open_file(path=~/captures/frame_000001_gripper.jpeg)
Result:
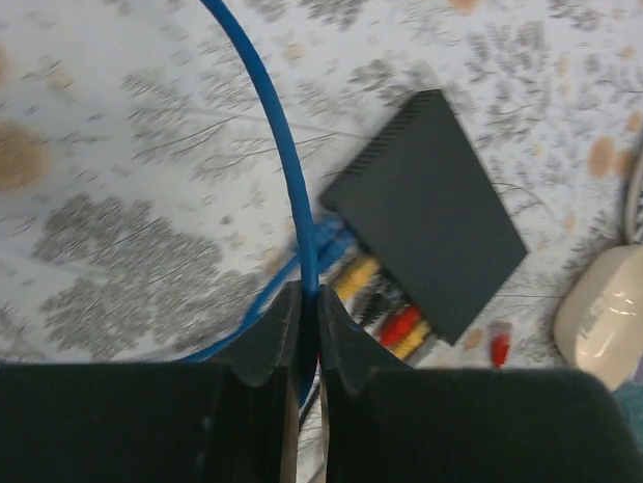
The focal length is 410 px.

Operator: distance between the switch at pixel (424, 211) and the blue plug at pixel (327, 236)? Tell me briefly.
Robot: 6.8 centimeters
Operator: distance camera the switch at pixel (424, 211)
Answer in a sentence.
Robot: The depth is 26.5 centimeters.
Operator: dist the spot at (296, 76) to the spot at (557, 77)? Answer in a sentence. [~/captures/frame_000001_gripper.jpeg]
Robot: I'd say 23.2 centimeters.
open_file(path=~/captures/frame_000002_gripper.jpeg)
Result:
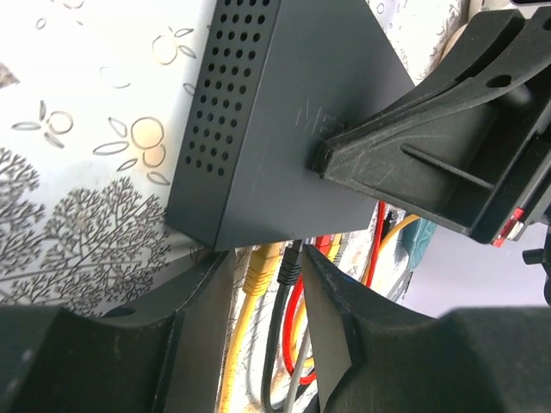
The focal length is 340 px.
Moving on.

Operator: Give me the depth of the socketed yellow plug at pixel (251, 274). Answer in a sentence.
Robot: It's about 16.2 centimeters away.
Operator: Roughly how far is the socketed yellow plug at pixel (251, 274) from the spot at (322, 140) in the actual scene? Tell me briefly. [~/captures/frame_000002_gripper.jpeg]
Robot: Roughly 7.0 centimeters.
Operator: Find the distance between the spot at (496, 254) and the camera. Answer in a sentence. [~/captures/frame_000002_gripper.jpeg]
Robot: The spot at (496, 254) sits about 57.5 centimeters away.
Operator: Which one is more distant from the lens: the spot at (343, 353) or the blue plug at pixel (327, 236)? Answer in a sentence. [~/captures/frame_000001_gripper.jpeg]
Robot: The blue plug at pixel (327, 236) is the more distant one.
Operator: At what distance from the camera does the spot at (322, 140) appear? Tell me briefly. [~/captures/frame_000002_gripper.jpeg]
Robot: Roughly 13.9 centimeters.
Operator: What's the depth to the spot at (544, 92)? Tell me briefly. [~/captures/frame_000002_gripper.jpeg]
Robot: 13.8 centimeters from the camera.
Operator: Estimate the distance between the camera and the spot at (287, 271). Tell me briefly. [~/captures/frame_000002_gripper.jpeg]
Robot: Maybe 18.3 centimeters.
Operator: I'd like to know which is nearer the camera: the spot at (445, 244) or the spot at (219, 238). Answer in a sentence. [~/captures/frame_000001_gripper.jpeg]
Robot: The nearer one is the spot at (219, 238).
